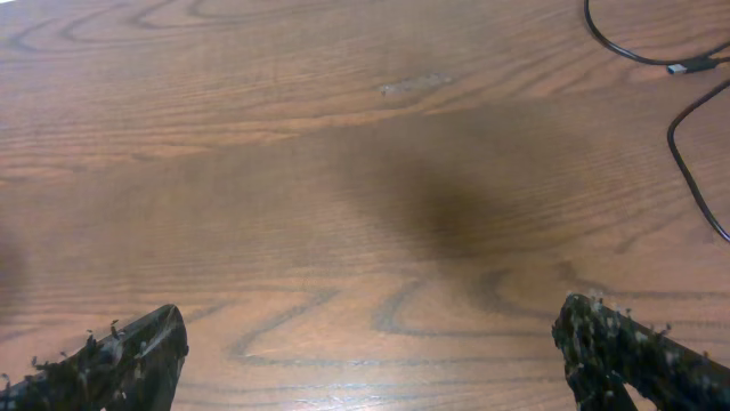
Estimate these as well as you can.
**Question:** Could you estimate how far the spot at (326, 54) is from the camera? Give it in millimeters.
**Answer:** 465mm

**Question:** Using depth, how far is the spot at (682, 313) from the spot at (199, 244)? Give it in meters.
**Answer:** 0.45m

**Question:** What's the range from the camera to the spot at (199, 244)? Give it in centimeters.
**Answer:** 39cm

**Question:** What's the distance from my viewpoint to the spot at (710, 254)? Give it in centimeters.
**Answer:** 32cm

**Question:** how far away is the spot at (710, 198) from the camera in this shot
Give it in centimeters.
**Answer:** 34cm

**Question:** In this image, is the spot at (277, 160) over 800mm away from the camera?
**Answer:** no

